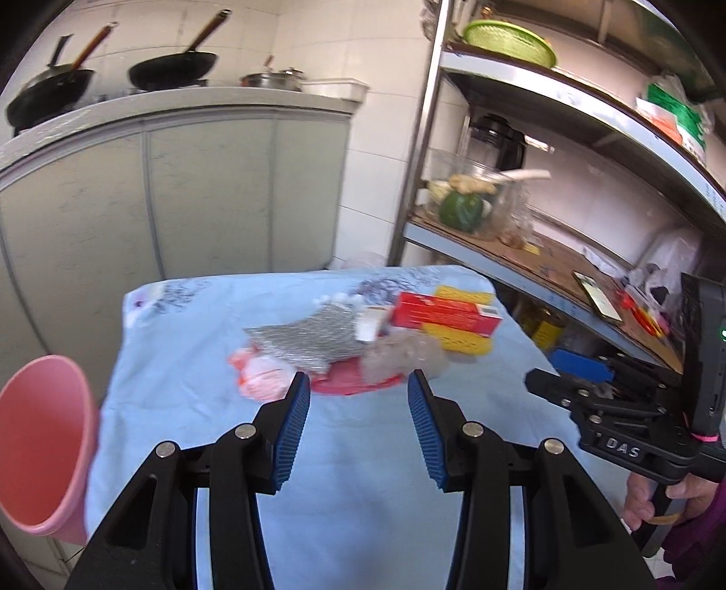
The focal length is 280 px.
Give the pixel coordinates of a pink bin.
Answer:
(41,445)

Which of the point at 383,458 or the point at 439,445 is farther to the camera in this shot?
the point at 383,458

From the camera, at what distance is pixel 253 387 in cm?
20.9

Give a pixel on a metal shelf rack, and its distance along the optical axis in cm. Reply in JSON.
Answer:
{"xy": [567, 272], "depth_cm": 49.9}

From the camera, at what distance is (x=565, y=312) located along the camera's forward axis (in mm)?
462

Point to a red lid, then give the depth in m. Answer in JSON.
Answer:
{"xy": [350, 381], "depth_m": 0.256}

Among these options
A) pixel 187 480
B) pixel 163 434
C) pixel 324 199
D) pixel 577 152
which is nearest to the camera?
pixel 187 480

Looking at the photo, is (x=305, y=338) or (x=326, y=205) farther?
(x=326, y=205)

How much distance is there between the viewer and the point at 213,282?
0.33 m

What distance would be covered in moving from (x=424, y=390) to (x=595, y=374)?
0.576 feet

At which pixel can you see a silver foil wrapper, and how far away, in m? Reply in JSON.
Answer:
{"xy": [313, 334], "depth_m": 0.259}

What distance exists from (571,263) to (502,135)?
374mm

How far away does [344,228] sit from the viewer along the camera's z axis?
1.18 meters

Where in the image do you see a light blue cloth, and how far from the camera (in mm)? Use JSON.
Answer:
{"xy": [191, 363], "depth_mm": 241}

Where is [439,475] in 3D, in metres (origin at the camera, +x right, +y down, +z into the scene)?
(0.023, 0.048, 0.068)

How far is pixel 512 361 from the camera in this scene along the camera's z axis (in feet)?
1.03

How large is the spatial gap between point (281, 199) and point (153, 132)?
496 mm

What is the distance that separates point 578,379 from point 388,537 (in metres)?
0.17

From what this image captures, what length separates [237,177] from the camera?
2.170 ft

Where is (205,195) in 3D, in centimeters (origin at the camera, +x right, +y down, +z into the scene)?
(-40.4, -29.3, 60.5)

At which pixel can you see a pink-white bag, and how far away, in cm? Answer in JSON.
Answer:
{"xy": [261, 375], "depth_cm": 21.0}

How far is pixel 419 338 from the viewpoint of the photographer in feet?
0.86

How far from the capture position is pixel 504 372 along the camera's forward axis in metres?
0.30
